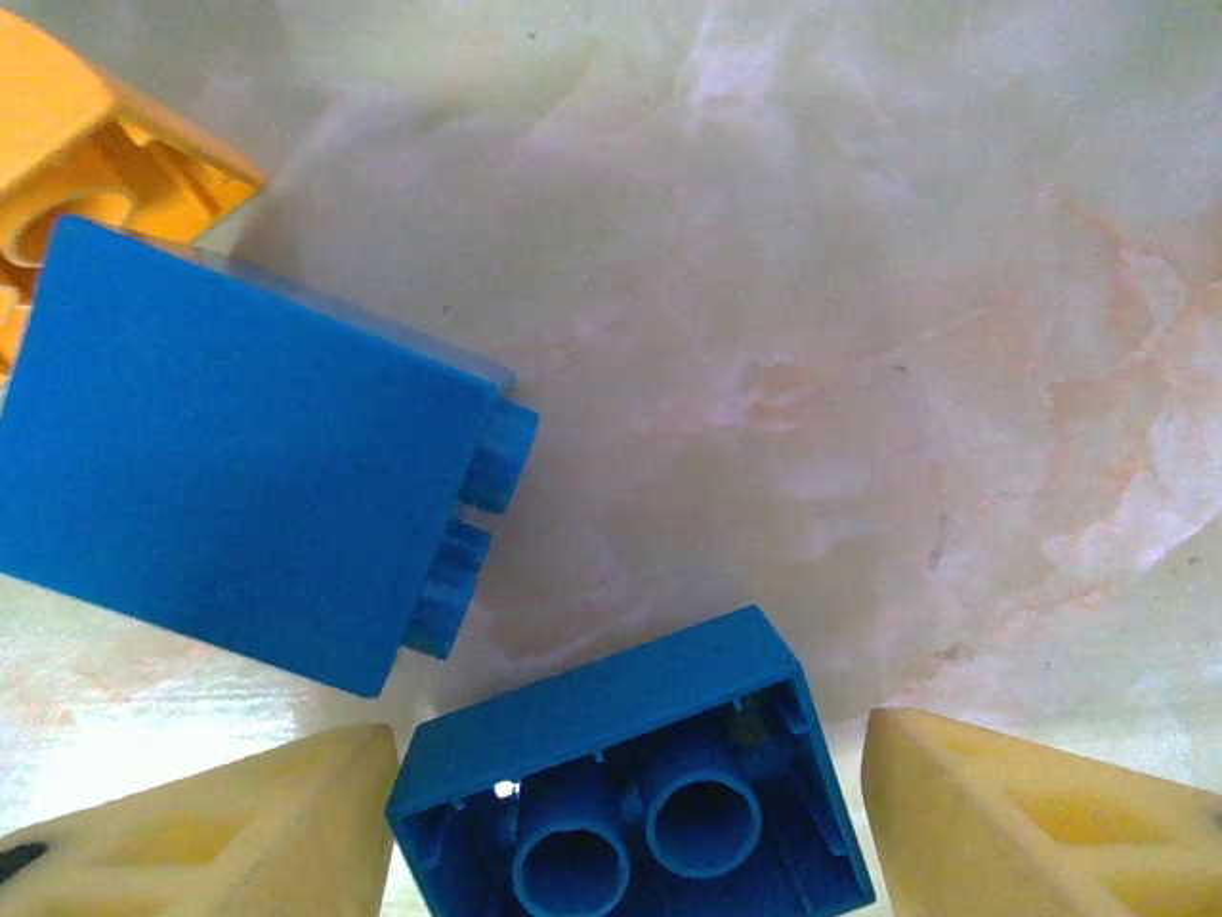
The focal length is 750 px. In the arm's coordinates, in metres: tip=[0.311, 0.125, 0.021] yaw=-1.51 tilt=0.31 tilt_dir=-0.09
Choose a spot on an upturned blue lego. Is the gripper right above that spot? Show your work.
Upturned blue lego: at (611, 705)
Where the gripper would land: (630, 751)
Offset right in the picture ≈ -0.003 m
Offset up in the picture ≈ 0.007 m
Picture right, in the arm's axes = (cos(yaw), sin(yaw)) = (cos(-1.51), sin(-1.51)) = (0.061, -0.998)
Picture up, in the arm's axes = (-sin(yaw), cos(yaw)) = (0.998, 0.061)
Move = offset right * picture right + offset up * picture up = -0.003 * (0.061, -0.998) + 0.007 * (0.998, 0.061) = (0.007, 0.003) m
New position = tip + move = (0.311, 0.125) + (0.007, 0.003) = (0.318, 0.128) m
Distance to move = sqrt(0.007^2 + 0.003^2) = 0.008 m
Lined up (within 0.02 m)? 0.008 < 0.02, so yes
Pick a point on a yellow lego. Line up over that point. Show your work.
Yellow lego: at (94, 172)
Where the gripper would land: (630, 751)
Offset right in the picture ≈ -0.050 m
Offset up in the picture ≈ 0.067 m
Picture right, in the arm's axes = (cos(yaw), sin(yaw)) = (cos(-1.51), sin(-1.51)) = (0.061, -0.998)
Picture up, in the arm's axes = (-sin(yaw), cos(yaw)) = (0.998, 0.061)
Move = offset right * picture right + offset up * picture up = -0.050 * (0.061, -0.998) + 0.067 * (0.998, 0.061) = (0.064, 0.054) m
New position = tip + move = (0.311, 0.125) + (0.064, 0.054) = (0.375, 0.179) m
Distance to move = sqrt(0.064^2 + 0.054^2) = 0.084 m
Lined up to begin with (within 0.02 m)? 0.084 >= 0.02, so no
